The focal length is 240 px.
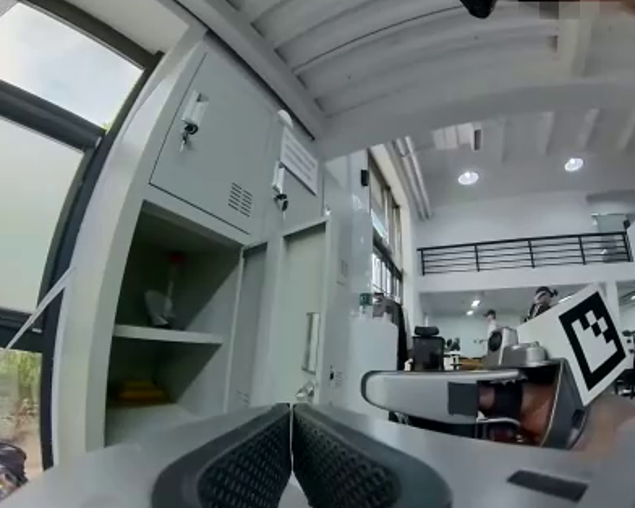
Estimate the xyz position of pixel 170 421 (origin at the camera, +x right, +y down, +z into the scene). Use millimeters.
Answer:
(-325, 376, 413)

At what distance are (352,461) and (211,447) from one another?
44mm

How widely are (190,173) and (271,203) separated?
249 millimetres

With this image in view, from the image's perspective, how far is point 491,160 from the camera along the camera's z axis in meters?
4.83

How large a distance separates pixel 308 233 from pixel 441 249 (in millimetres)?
6810

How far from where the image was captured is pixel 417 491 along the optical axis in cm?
4.1

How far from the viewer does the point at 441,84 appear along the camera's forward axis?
148.8cm

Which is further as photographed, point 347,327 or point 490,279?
point 490,279

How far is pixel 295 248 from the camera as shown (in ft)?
1.45

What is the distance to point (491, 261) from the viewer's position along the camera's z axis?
5602mm

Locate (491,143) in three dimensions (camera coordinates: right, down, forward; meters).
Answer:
(3.526, -2.291, 4.380)

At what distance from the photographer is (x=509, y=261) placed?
210.85 inches

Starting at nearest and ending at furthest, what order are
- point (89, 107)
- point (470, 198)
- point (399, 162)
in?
1. point (89, 107)
2. point (399, 162)
3. point (470, 198)

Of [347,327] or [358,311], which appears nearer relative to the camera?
[347,327]

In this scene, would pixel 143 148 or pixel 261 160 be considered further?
pixel 261 160

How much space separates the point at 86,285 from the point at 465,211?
290.43 inches

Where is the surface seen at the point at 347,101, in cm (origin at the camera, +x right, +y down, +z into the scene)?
(25.4, -119.9, 180.6)

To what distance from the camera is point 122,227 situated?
30.7 centimetres

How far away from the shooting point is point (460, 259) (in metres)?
6.04

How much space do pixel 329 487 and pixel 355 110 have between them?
2.19 m

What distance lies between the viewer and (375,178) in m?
5.20

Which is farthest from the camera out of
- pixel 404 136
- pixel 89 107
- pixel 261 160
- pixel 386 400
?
pixel 404 136

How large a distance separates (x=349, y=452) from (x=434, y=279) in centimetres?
691.7
